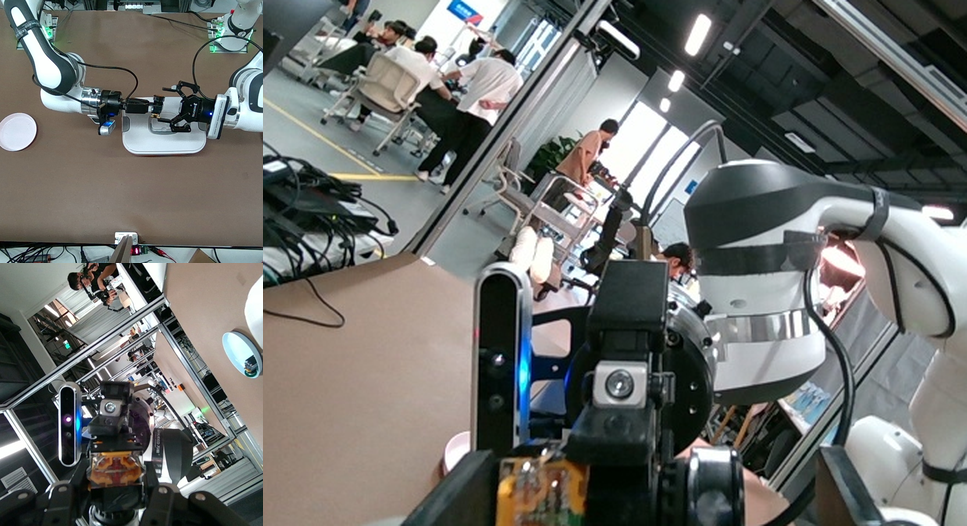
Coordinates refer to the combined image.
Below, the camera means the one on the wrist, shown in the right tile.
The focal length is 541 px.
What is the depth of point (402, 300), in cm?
113.2
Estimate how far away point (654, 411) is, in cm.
16.4
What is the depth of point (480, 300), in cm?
20.9
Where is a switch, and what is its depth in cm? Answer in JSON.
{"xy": [545, 522], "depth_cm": 13.9}
